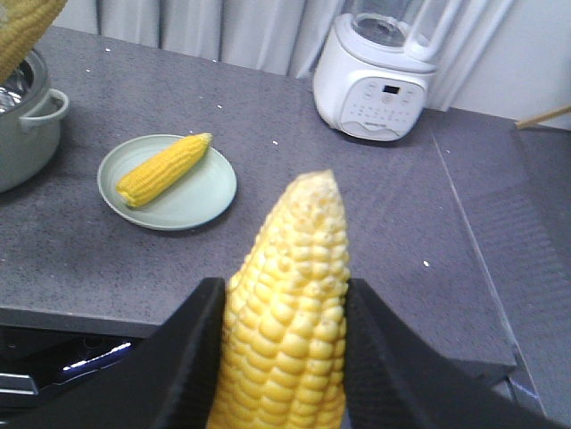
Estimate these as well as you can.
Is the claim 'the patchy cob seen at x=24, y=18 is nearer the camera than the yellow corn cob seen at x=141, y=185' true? yes
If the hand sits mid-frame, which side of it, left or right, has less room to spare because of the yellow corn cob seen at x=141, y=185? left
